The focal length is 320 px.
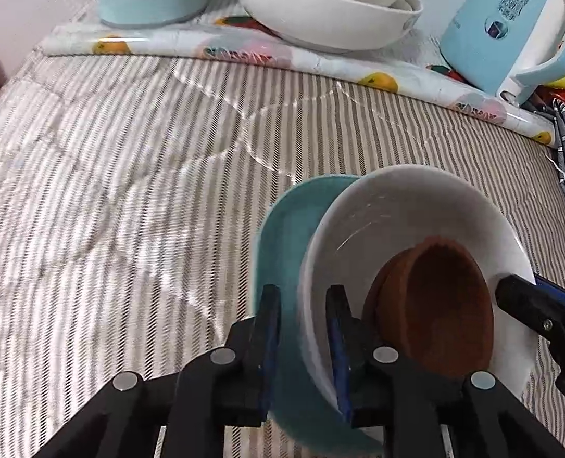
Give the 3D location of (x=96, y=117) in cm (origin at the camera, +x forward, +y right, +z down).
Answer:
(20.4, -14.4, -8.3)

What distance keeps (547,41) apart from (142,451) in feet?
1.411

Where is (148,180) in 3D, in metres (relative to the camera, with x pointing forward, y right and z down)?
(0.192, -0.087, -0.031)

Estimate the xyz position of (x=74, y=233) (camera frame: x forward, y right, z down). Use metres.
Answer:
(0.167, -0.128, 0.004)

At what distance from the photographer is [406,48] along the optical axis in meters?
0.331

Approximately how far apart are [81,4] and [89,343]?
0.393m

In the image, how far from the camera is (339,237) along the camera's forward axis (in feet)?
0.433

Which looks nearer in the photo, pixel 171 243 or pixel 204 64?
pixel 171 243

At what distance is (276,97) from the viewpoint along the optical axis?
0.243m

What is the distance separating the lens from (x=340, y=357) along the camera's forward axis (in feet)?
0.268

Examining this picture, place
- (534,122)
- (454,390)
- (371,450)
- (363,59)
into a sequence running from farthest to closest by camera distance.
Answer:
(534,122) → (363,59) → (371,450) → (454,390)

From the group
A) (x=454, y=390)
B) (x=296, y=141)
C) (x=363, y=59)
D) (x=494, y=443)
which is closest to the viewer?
(x=494, y=443)

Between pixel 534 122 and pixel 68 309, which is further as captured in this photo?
pixel 534 122

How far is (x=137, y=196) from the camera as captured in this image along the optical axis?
0.186m

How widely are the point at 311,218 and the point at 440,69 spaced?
0.314 meters

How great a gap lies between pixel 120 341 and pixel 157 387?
0.310 feet

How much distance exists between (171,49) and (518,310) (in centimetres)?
30.8

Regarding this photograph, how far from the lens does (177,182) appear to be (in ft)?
0.641

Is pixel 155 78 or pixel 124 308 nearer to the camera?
pixel 124 308

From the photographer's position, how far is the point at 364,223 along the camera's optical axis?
0.140 m

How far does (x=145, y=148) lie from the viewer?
20.1cm

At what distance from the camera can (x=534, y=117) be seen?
0.927 ft

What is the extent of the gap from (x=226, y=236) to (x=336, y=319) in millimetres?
106
